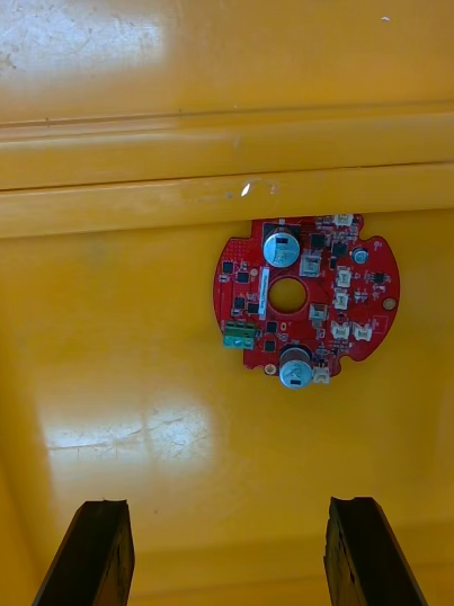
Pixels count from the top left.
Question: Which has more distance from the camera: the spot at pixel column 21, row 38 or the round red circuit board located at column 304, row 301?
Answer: round red circuit board located at column 304, row 301

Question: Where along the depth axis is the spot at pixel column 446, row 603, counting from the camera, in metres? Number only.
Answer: 0.291

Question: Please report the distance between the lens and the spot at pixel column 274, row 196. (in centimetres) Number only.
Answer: 14.6

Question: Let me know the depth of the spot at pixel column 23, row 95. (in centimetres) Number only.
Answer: 18.8

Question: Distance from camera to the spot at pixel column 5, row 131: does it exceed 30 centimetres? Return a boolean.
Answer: False

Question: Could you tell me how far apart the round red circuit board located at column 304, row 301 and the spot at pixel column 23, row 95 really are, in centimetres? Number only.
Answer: 15.9

